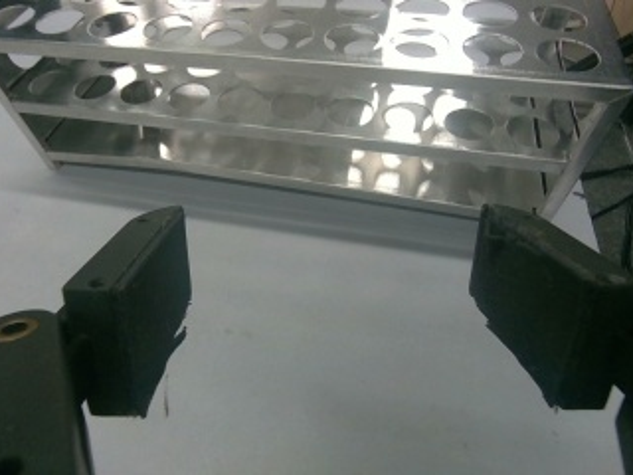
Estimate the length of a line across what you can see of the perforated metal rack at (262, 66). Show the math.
Actual size: about 24.4 cm
Edge pixels: (6, 107), (622, 107)
Apparent size = 622 - 6 = 616 px
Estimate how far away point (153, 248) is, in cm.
8.2
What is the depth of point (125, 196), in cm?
21.2
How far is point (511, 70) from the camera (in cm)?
13.5
